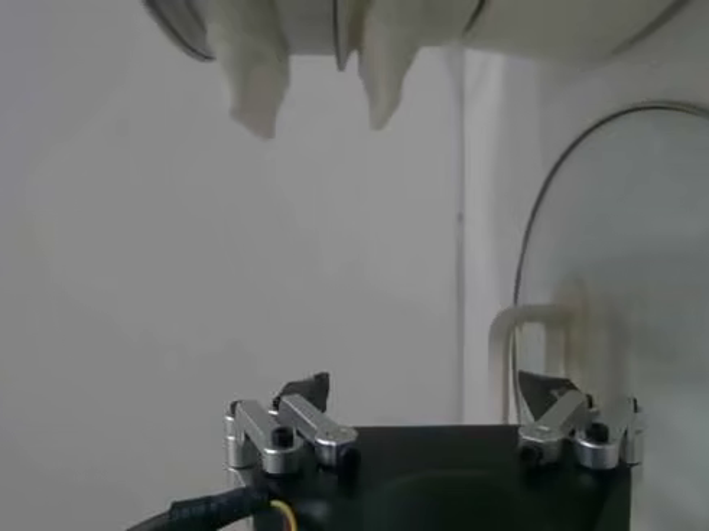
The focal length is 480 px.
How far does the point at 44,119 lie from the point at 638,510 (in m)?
0.656

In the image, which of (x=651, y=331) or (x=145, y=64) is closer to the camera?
(x=651, y=331)

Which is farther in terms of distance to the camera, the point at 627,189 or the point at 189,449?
the point at 189,449

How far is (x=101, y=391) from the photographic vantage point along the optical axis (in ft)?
1.963

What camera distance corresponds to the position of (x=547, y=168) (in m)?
0.325

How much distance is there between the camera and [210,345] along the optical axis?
59.3 centimetres

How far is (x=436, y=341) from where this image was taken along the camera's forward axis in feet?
1.936

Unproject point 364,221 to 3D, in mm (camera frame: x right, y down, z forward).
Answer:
(13, -53, 578)

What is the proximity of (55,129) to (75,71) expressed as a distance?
0.068 meters

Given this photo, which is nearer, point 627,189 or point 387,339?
point 627,189

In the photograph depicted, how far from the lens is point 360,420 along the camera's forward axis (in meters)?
0.602

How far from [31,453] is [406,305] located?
0.487m

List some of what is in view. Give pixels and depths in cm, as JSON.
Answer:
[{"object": "lid", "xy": [685, 290], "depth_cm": 18.9}]

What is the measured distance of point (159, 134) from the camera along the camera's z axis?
565 mm

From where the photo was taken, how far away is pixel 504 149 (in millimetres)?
417

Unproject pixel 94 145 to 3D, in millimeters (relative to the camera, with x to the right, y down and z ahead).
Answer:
(-292, -136, 564)

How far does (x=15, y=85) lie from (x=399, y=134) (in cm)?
42.6

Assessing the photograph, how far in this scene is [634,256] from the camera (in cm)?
22.3
